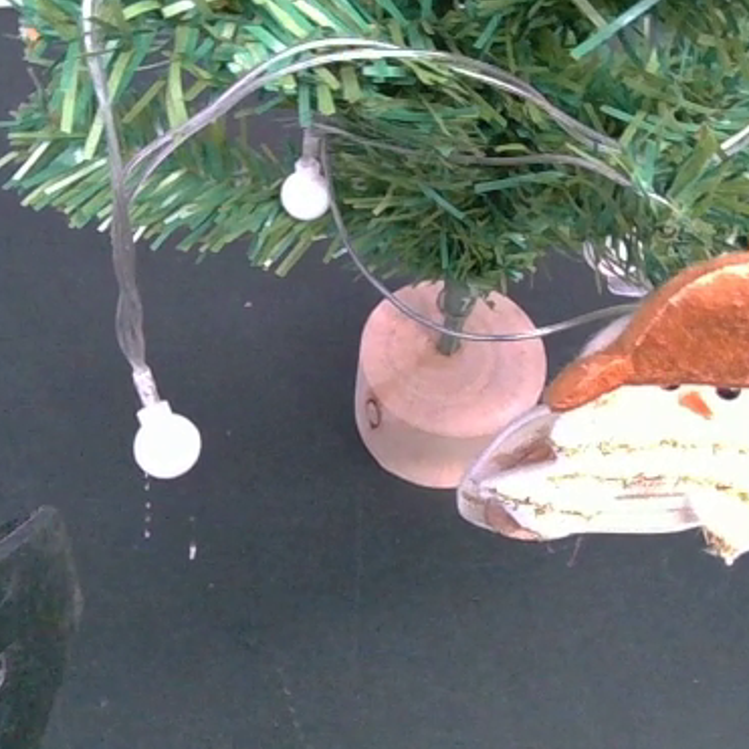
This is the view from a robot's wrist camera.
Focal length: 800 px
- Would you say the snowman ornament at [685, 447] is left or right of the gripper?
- Looks like right.
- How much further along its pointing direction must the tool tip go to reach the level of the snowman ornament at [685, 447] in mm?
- Looks like 53 mm.
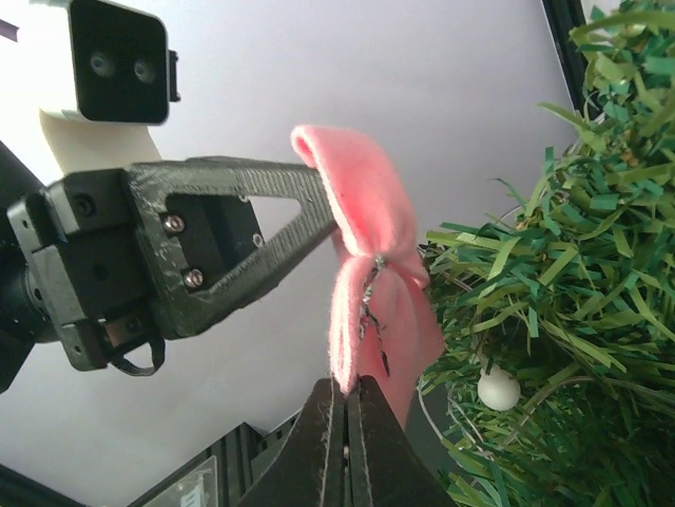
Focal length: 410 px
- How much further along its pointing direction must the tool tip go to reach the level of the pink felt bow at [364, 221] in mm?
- Looks like 37 mm.
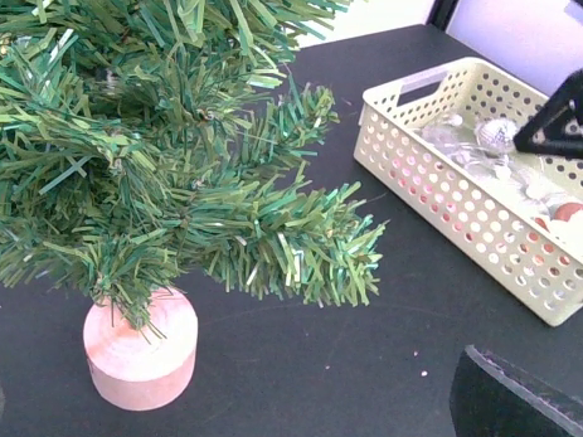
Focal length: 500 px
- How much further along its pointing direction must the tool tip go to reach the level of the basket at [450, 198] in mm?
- Looks like 368 mm.
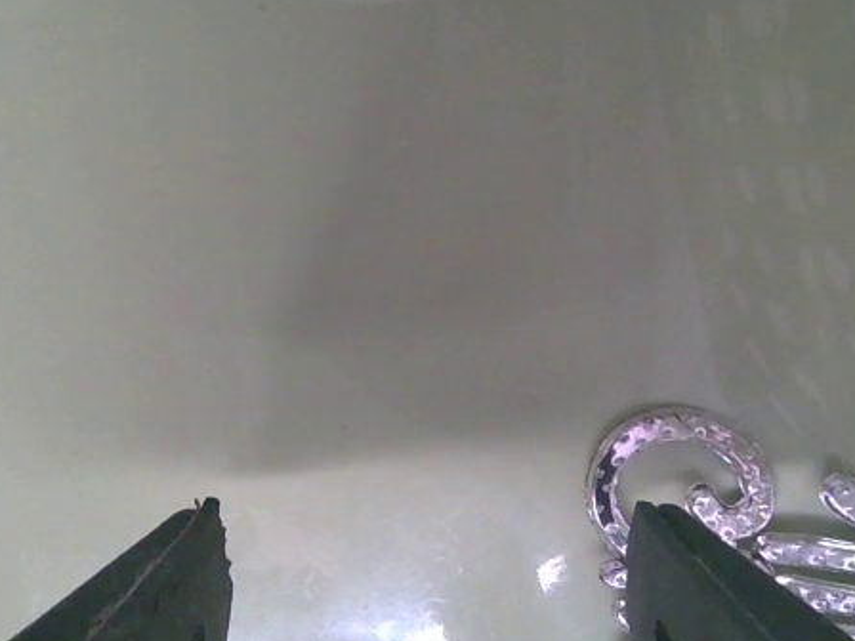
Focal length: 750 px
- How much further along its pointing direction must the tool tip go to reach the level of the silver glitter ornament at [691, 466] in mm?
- Looks like 15 mm.
